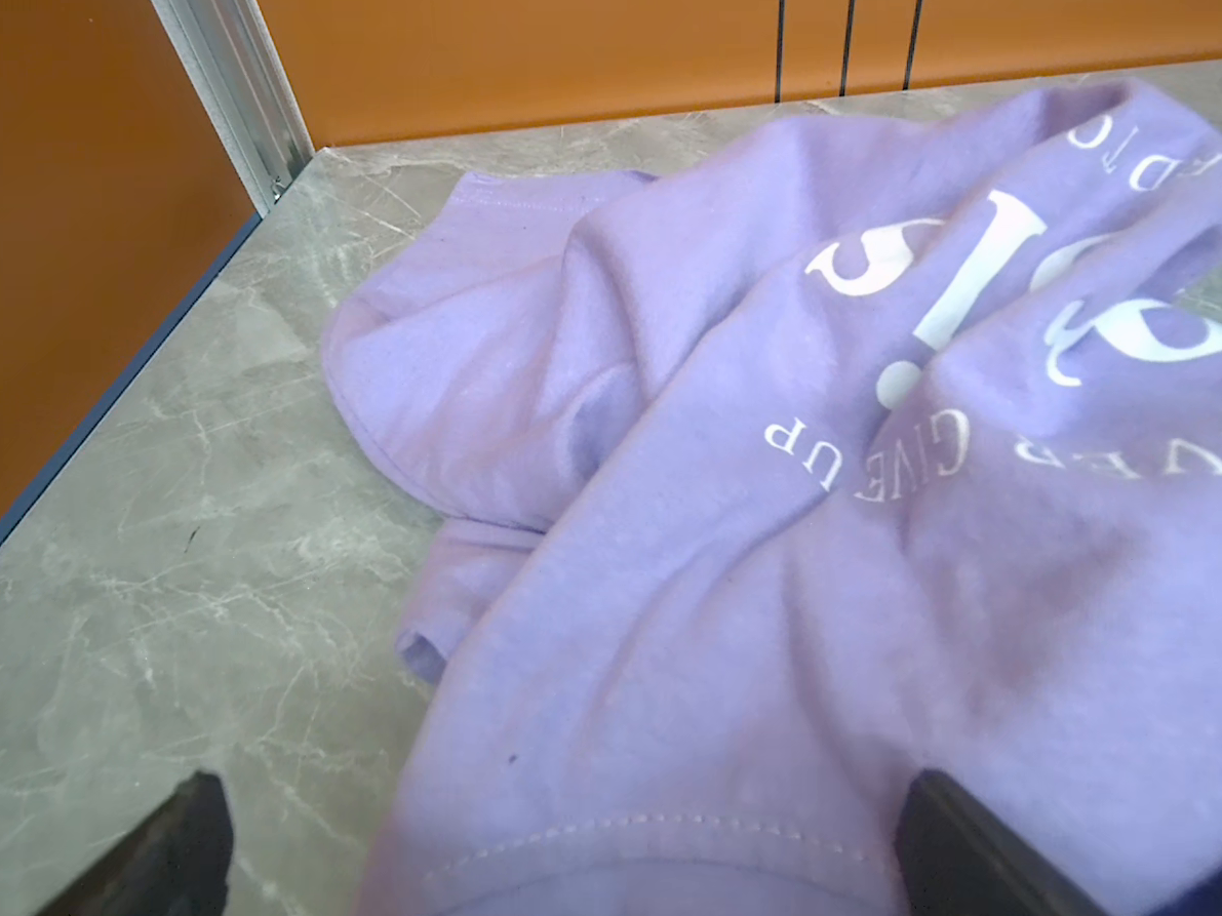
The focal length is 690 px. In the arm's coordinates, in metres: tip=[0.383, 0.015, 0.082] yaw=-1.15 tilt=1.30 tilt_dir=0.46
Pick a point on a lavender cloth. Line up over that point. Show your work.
Lavender cloth: at (884, 504)
Spot straight below the gripper: (588, 870)
Error right in the picture ~ 0.060 m
Error up in the picture ~ 0.049 m
Picture right, in the arm's axes = (cos(yaw), sin(yaw)) = (cos(-1.15), sin(-1.15)) = (0.408, -0.913)
Picture up, in the arm's axes = (-sin(yaw), cos(yaw)) = (0.913, 0.408)
Move = error right * picture right + error up * picture up = 0.060 * (0.408, -0.913) + 0.049 * (0.913, 0.408) = (0.069, -0.035) m
Goal = tip + move = (0.383, 0.015) + (0.069, -0.035) = (0.452, -0.020) m
Distance to move = sqrt(0.069**2 + (-0.035)**2) = 0.077 m
Lined up to begin with (within 0.02 m)? 0.077 >= 0.02, so no
